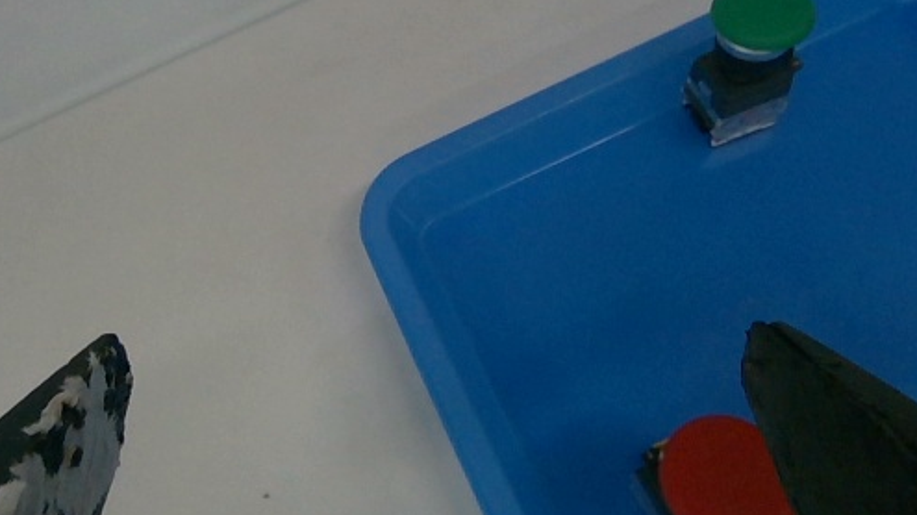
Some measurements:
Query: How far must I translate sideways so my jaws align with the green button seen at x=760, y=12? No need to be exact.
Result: right by 15cm
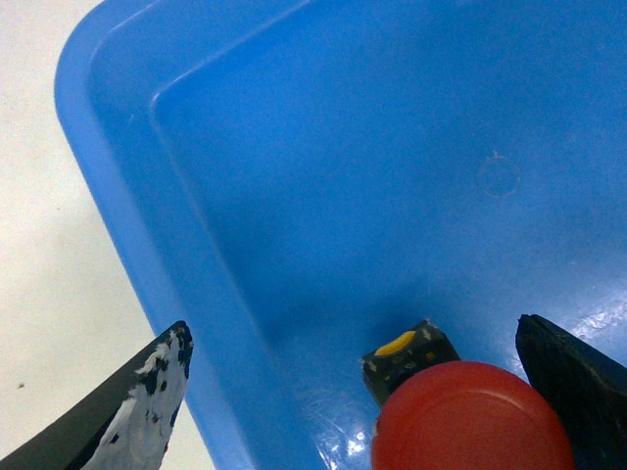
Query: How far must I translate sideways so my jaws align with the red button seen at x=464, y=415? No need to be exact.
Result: right by 2cm
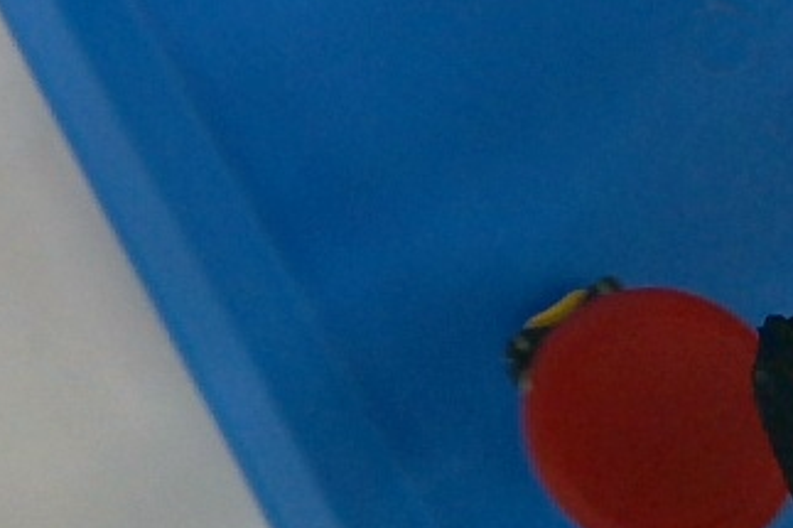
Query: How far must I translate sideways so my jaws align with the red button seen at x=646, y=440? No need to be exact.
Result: right by 5cm
